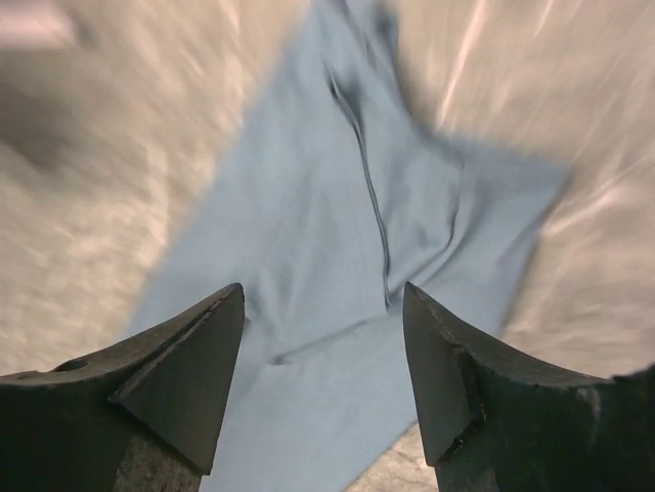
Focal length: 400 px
Q: Please tell me the depth of point (415,23) as seen from the camera. In centimeters, please. Just the number.
A: 29
Q: Tell me the distance between the camera and point (85,63). In centimeters, please. Just the number.
A: 42
Q: What distance separates point (133,406) from the camera, in centimeters? Just the number.
A: 7
